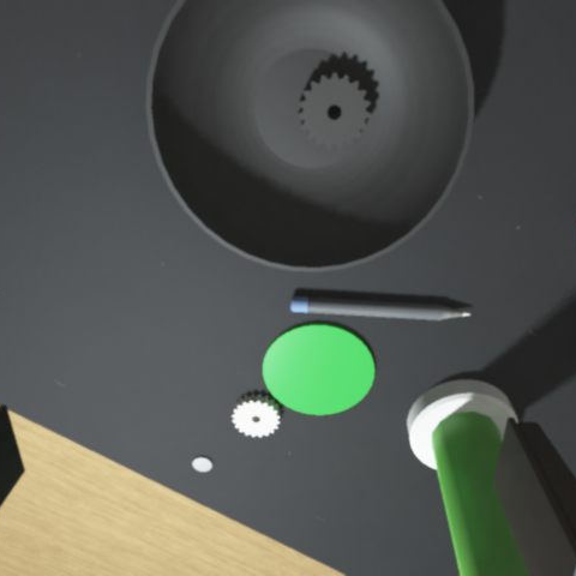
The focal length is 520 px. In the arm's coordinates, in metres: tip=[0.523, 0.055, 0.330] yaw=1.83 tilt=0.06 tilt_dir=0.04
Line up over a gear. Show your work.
Gear: at (328, 97)
Going straight down, the gripper lands at: (307, 134)
Offset right in the image ≈ 0.012 m
Offset up in the image ≈ 0.025 m
Image right, in the arm's axes = (cos(yaw), sin(yaw)) = (cos(1.83), sin(1.83)) = (-0.256, 0.967)
Image up, in the arm's axes = (-sin(yaw), cos(yaw)) = (-0.967, -0.256)
Move = offset right · image right + offset up · image up = 0.012 · (-0.256, 0.967) + 0.025 · (-0.967, -0.256) = (-0.027, 0.005) m
New position = tip + move = (0.523, 0.055) + (-0.027, 0.005) = (0.496, 0.060) m
Distance to move = √((-0.027)² + 0.005²) = 0.027 m
Lined up to begin with (within 0.02 m)? 0.027 ≥ 0.02, so no
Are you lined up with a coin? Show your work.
Coin: at (202, 463)
Going straight down, the gripper lands at: (307, 134)
Offset right in the image ≈ -0.093 m
Offset up in the image ≈ -0.302 m
Image right, in the arm's axes = (cos(yaw), sin(yaw)) = (cos(1.83), sin(1.83)) = (-0.256, 0.967)
Image up, in the arm's axes = (-sin(yaw), cos(yaw)) = (-0.967, -0.256)
Move = offset right · image right + offset up · image up = -0.093 · (-0.256, 0.967) + (-0.302) · (-0.967, -0.256) = (0.316, -0.013) m
New position = tip + move = (0.523, 0.055) + (0.316, -0.013) = (0.839, 0.042) m
Distance to move = √(0.316² + (-0.013)²) = 0.316 m
Lined up (within 0.02 m)? 0.316 ≥ 0.02, so no
